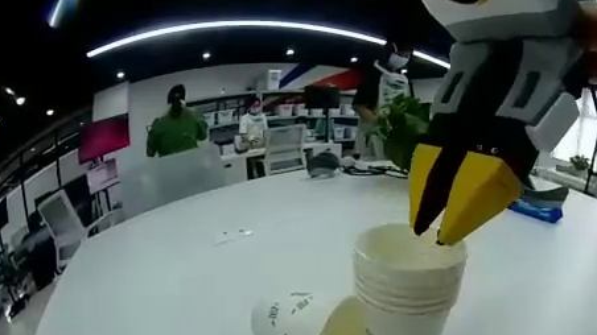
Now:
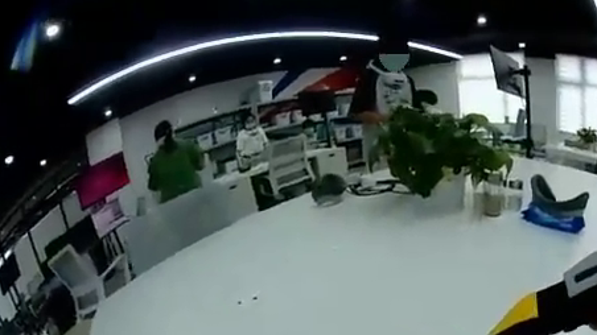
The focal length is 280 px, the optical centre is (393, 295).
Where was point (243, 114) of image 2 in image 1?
[248, 98]
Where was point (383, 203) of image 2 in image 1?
[374, 183]
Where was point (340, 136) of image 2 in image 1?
[337, 135]
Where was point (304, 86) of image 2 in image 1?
[311, 81]
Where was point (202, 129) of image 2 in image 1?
[206, 108]
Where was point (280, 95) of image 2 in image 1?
[287, 87]
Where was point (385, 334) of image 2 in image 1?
hidden
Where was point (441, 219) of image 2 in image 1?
hidden
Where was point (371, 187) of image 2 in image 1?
[364, 170]
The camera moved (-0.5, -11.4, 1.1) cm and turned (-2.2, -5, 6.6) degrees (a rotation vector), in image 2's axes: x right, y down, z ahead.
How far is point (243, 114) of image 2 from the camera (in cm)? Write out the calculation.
Same point in image 1: (248, 98)
Lens distortion: too large to triangulate
Depth ≈ 376.2 cm
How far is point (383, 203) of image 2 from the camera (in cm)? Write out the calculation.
Same point in image 1: (374, 183)
Lens distortion: too large to triangulate
Depth ≈ 85.9 cm
